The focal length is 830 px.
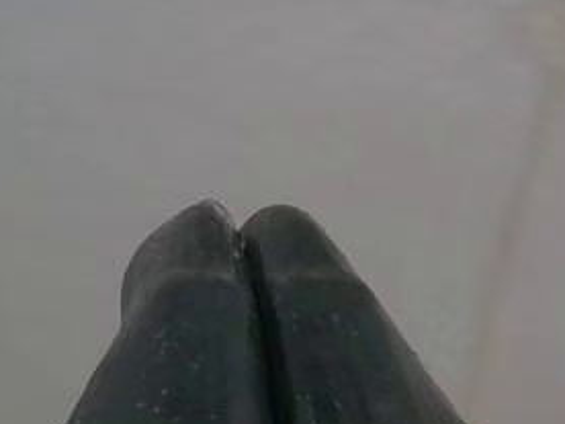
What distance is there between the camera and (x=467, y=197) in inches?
19.78

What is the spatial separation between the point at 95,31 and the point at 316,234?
1.401 feet

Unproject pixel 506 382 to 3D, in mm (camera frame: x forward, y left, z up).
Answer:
(550, -139, -107)

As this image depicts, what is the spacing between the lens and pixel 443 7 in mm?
457

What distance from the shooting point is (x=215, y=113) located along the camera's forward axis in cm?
50.0

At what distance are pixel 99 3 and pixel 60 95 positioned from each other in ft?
0.22

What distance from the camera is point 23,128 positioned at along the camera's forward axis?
520mm

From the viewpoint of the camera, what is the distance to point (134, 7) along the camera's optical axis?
1.559 feet

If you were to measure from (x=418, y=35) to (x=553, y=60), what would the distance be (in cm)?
7.1

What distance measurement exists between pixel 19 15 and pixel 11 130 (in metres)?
0.08

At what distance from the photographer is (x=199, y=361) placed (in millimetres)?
65

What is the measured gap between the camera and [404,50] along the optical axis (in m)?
0.47

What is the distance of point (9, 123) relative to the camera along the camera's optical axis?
0.52 metres

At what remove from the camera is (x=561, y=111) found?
0.47m

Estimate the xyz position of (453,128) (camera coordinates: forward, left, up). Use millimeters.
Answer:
(486, -94, 48)

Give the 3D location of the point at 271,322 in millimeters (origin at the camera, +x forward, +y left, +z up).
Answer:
(74, 1, -10)

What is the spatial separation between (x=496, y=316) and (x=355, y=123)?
0.492 feet

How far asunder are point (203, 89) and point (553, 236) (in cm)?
22.0
